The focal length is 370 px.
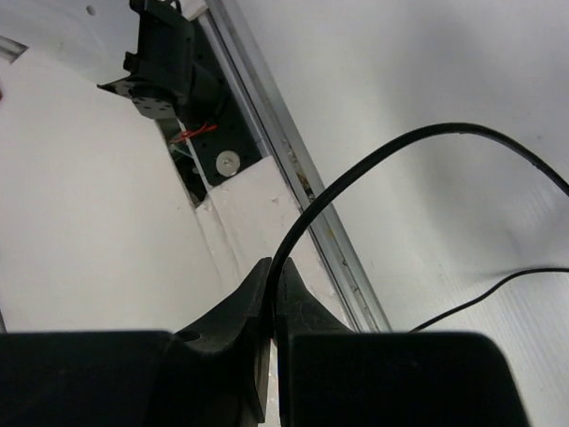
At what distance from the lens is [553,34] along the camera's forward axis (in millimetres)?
312

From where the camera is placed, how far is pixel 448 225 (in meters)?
0.337

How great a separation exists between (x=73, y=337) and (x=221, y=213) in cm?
39.1

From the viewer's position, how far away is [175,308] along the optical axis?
0.449m

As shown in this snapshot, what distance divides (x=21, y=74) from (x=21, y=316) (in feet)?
1.198

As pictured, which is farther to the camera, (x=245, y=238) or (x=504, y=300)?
(x=245, y=238)

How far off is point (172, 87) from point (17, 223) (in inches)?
16.18

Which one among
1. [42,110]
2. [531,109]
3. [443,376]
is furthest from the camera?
[42,110]

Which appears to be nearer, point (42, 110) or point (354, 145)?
point (354, 145)

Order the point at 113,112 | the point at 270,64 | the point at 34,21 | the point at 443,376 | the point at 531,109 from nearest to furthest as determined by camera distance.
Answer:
1. the point at 443,376
2. the point at 34,21
3. the point at 531,109
4. the point at 270,64
5. the point at 113,112

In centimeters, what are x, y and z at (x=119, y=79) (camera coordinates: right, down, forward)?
(-13.3, -10.8, 29.8)

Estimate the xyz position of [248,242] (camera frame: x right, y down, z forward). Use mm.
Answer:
(-40, 32, 409)

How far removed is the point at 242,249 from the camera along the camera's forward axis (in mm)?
411

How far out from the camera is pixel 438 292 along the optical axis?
33.7 centimetres

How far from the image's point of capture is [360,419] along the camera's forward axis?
2.9cm

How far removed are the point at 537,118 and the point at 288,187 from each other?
23.6 cm

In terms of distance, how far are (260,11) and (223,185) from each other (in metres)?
0.202

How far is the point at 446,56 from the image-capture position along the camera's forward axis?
0.344m

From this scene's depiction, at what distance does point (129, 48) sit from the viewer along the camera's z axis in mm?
279

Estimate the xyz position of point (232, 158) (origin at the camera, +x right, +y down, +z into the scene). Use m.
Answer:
(-0.059, -0.062, 0.416)

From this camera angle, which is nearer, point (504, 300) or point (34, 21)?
point (34, 21)

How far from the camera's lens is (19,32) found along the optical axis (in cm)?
23.9

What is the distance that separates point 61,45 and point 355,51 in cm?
26.2
